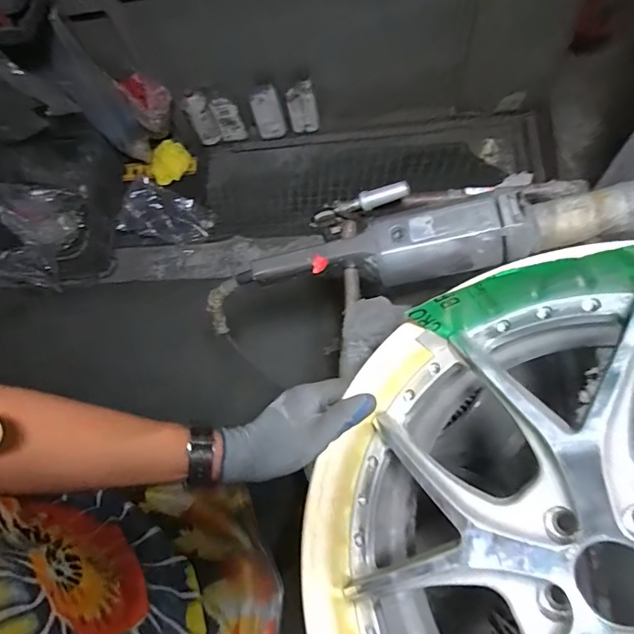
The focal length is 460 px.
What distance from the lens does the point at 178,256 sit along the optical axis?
148.5 centimetres

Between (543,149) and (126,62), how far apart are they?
4.195 ft

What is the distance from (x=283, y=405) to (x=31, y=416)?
0.21m

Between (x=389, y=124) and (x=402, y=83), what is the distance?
13.4cm

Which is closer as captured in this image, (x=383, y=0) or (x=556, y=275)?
(x=556, y=275)

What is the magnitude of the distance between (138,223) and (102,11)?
0.56 m

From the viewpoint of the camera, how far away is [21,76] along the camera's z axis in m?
1.17

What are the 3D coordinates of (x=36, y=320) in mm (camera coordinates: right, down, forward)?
(-925, 11, 1505)

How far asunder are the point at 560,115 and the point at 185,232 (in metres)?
1.25

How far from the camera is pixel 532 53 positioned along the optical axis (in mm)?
1264

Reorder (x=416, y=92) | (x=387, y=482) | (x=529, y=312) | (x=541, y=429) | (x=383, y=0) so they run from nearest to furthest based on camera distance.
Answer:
1. (x=541, y=429)
2. (x=529, y=312)
3. (x=387, y=482)
4. (x=383, y=0)
5. (x=416, y=92)

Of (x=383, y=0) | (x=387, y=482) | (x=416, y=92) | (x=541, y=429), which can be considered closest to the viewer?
(x=541, y=429)

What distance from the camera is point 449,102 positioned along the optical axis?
142.5cm

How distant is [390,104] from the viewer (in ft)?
4.72

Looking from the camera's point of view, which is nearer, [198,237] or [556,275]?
[556,275]

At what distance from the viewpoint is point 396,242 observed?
0.58 m

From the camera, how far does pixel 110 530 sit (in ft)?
1.21

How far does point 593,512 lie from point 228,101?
1434 mm

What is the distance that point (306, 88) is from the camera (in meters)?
1.36

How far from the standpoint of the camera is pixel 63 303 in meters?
1.50

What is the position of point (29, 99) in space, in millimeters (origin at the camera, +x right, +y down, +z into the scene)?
(-781, -590, 1238)

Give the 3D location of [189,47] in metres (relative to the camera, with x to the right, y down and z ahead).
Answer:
(-0.357, -0.757, 1.280)

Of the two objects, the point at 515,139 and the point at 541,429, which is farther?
the point at 515,139
